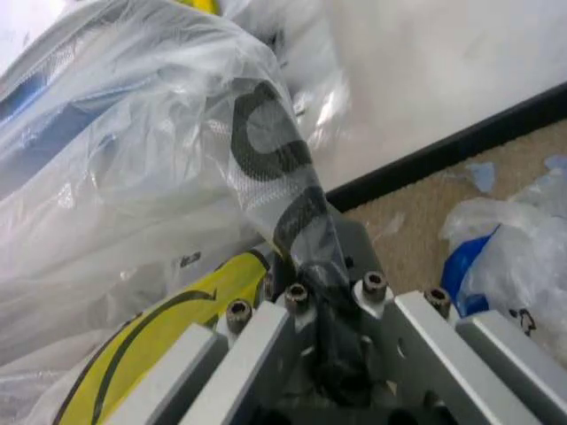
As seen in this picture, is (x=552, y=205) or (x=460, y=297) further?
(x=460, y=297)

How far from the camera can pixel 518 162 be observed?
1.527 ft

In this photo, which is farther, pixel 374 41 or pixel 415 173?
pixel 415 173

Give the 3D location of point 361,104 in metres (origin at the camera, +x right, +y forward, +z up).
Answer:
(0.123, 0.458, 0.133)

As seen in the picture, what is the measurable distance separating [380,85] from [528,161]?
258 millimetres

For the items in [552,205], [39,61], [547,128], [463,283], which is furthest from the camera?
[547,128]

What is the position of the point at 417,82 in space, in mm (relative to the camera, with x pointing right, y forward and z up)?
(205, 439, 152)

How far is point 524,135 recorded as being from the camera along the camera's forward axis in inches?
18.83

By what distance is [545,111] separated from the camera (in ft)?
1.50

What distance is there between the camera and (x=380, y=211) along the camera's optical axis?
545 mm

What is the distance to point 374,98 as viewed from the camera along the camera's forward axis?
0.45 m

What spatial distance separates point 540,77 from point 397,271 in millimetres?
306

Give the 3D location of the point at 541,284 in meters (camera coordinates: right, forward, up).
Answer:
(0.270, 0.301, -0.054)

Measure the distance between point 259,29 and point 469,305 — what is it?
378 mm

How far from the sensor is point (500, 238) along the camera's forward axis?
13.16 inches

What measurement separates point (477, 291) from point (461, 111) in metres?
0.23

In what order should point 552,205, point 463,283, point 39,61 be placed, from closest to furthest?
1. point 39,61
2. point 552,205
3. point 463,283

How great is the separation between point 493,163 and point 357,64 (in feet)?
0.89

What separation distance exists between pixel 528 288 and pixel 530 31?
10.95 inches

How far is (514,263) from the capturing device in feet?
1.04

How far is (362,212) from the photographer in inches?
22.11

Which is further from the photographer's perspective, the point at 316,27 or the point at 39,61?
the point at 316,27

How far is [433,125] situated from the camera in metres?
0.48
